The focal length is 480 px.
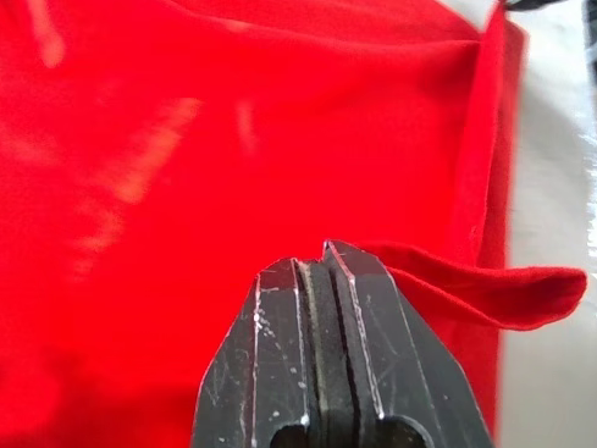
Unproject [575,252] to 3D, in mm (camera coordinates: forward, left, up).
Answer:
(237, -133, -14)

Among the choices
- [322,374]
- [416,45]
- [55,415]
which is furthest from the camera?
[416,45]

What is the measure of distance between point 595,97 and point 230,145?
32.0 cm

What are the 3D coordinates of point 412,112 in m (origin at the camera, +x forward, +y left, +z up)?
(0.224, -0.051, 0.050)

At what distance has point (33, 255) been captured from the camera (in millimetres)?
127

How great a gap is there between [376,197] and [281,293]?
125 mm

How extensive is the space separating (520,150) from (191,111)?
0.176 m

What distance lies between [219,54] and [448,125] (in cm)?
10.9

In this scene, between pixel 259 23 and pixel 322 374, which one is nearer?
pixel 322 374

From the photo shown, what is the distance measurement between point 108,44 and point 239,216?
82 mm

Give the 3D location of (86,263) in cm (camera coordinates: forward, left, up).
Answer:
(13.1, 6.0, -1.1)

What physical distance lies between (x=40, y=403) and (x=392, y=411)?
0.092 meters

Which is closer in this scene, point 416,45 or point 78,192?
point 78,192

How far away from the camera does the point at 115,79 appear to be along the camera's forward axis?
17.1 centimetres

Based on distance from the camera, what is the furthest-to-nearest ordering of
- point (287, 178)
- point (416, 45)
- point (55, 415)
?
point (416, 45)
point (287, 178)
point (55, 415)

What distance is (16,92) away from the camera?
6.13 inches

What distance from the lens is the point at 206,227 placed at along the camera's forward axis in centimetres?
15.4

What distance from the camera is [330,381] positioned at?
6.1cm

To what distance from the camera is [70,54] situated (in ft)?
0.551

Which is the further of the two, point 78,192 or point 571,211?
point 571,211

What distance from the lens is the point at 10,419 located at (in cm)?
10.5

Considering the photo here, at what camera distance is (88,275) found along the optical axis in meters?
0.130

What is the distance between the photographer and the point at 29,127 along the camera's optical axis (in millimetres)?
150
